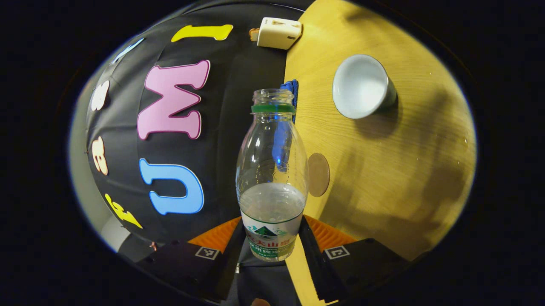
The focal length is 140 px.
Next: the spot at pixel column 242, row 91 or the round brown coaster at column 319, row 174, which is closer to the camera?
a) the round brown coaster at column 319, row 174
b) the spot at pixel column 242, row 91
a
